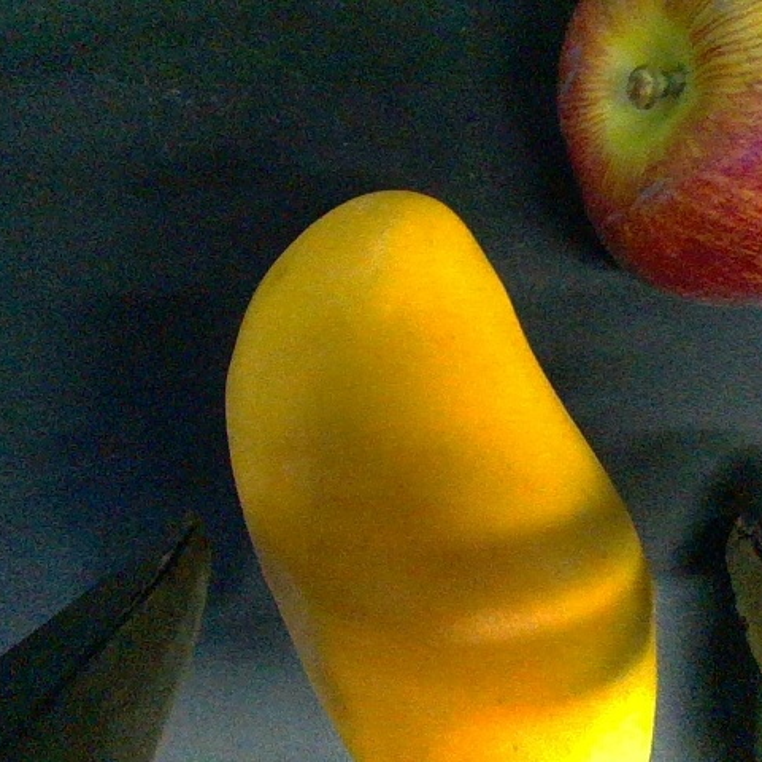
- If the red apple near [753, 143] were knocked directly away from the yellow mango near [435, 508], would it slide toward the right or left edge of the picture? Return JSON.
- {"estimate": "right"}
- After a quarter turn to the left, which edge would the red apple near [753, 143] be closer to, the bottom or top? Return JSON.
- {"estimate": "top"}
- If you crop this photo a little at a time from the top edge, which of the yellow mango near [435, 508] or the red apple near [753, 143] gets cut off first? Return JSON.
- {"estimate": "the red apple"}
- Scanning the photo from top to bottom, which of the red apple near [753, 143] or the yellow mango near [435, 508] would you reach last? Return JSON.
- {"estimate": "the yellow mango"}
